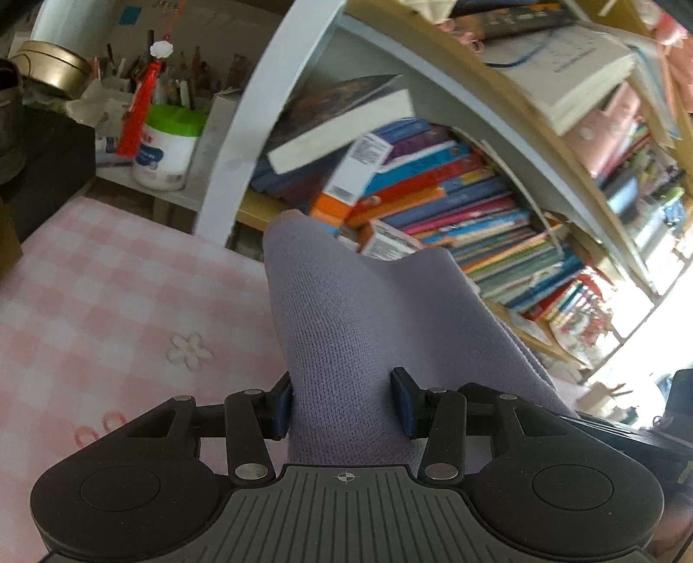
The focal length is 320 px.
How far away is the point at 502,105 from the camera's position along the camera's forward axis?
323 millimetres

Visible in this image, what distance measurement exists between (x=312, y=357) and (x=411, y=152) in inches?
13.82

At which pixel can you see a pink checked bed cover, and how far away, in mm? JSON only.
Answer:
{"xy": [108, 303], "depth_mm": 216}

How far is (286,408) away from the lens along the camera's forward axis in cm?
11.1

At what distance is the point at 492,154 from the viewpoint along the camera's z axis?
0.37m

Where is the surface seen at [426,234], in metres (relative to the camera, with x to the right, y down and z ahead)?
(0.117, -0.095, 0.467)

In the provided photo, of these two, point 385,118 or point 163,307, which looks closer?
point 163,307

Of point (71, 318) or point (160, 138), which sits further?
point (160, 138)

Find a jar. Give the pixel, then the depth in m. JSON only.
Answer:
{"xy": [164, 147], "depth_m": 0.317}

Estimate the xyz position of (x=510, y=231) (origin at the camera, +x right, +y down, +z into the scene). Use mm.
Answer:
(280, -117, 500)

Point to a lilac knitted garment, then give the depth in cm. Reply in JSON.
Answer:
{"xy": [346, 328], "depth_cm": 13.8}

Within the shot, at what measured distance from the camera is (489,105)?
36.3cm

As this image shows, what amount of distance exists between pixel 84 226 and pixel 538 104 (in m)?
0.51

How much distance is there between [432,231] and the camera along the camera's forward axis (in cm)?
46.3

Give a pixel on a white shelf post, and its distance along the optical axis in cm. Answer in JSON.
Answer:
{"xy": [243, 143], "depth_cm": 28.1}

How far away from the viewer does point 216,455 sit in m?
0.19

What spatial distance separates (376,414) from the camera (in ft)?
0.39

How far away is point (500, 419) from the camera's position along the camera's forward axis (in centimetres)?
7.9

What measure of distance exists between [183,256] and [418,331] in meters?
0.25

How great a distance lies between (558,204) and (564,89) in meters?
0.42

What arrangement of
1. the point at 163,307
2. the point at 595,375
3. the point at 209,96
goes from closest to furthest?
the point at 163,307 → the point at 209,96 → the point at 595,375
